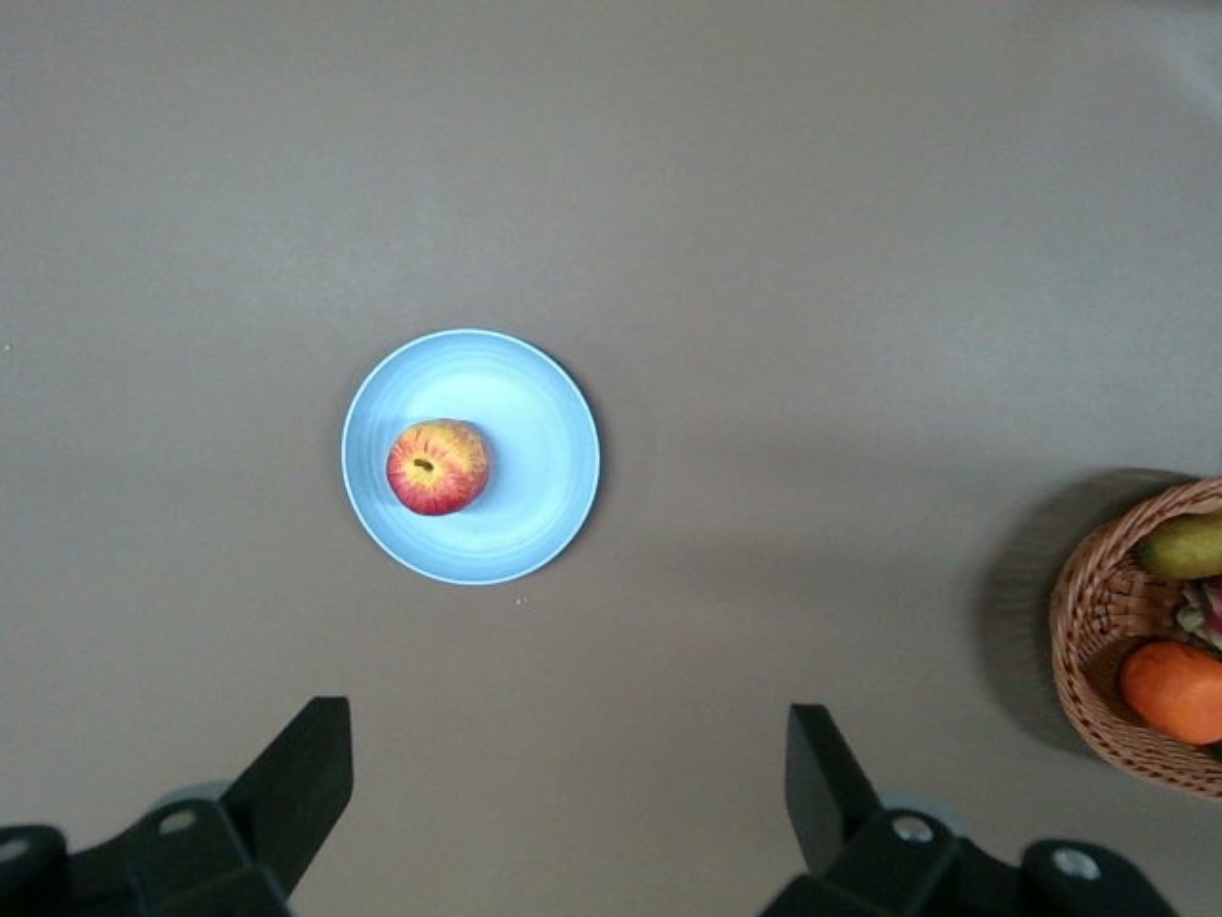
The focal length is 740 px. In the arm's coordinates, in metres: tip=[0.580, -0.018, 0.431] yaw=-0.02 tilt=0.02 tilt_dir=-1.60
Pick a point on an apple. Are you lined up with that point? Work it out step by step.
Apple: pixel (440, 457)
Spot straight below the gripper: (605, 485)
Error right in the image ≈ -0.117 m
Error up in the image ≈ 0.031 m
Image right, in the arm's axes = (cos(yaw), sin(yaw)) = (cos(-0.02), sin(-0.02)) = (1.000, -0.020)
Image up, in the arm's axes = (-sin(yaw), cos(yaw)) = (0.020, 1.000)
Move = error right · image right + error up · image up = -0.117 · (1.000, -0.020) + 0.031 · (0.020, 1.000) = (-0.116, 0.033) m
Goal = tip + move = (0.580, -0.018) + (-0.116, 0.033) = (0.464, 0.015) m
Length of the move = √((-0.116)² + 0.033²) = 0.121 m
Lined up (within 0.02 m)? 0.121 ≥ 0.02, so no
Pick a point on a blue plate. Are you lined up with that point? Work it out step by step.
Blue plate: pixel (489, 381)
Spot straight below the gripper: (605, 485)
Error right in the image ≈ -0.088 m
Error up in the image ≈ 0.085 m
Image right, in the arm's axes = (cos(yaw), sin(yaw)) = (cos(-0.02), sin(-0.02)) = (1.000, -0.020)
Image up, in the arm's axes = (-sin(yaw), cos(yaw)) = (0.020, 1.000)
Move = error right · image right + error up · image up = -0.088 · (1.000, -0.020) + 0.085 · (0.020, 1.000) = (-0.086, 0.087) m
Goal = tip + move = (0.580, -0.018) + (-0.086, 0.087) = (0.494, 0.069) m
Length of the move = √((-0.086)² + 0.087²) = 0.122 m
Lined up (within 0.02 m)? 0.122 ≥ 0.02, so no
